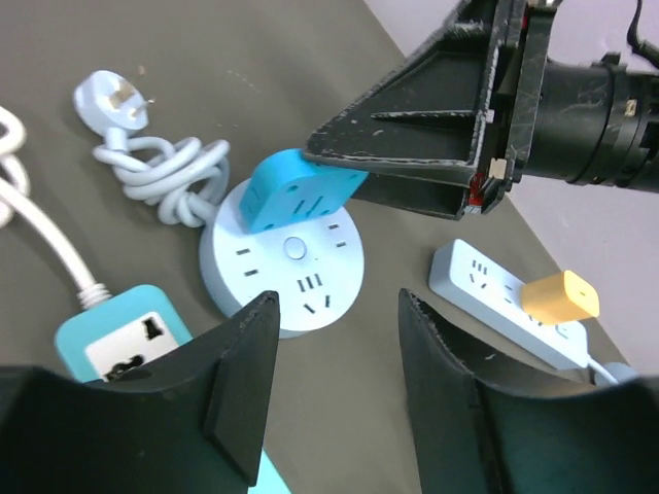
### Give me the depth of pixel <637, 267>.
44.2 centimeters.

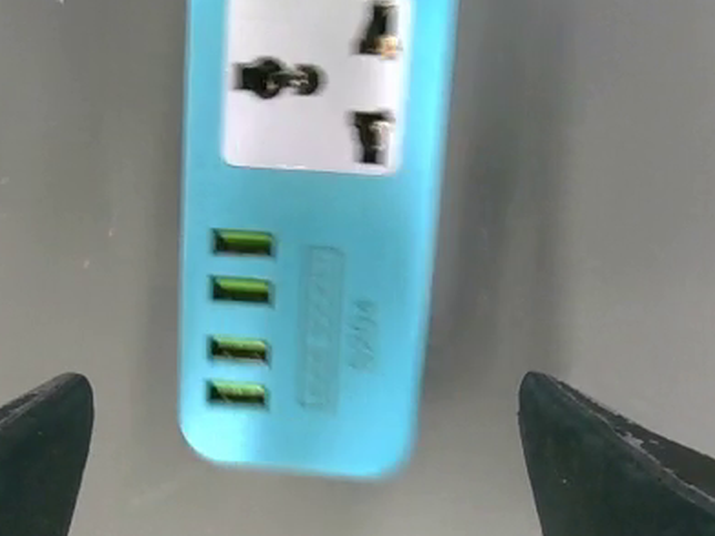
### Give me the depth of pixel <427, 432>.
17.6 centimeters.

